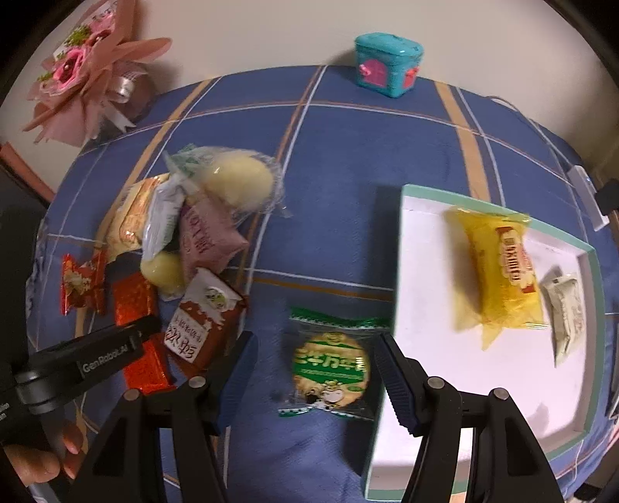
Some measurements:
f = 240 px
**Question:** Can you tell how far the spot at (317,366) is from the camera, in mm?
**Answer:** approximately 140 millimetres

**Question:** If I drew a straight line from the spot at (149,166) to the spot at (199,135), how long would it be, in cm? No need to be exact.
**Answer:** approximately 8 centimetres

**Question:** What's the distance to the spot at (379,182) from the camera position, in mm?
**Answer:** approximately 203 millimetres

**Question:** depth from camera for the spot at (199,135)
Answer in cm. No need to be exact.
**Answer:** approximately 25 centimetres

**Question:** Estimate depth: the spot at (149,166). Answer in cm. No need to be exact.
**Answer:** approximately 25 centimetres

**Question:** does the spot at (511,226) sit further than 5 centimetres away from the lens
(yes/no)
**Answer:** yes

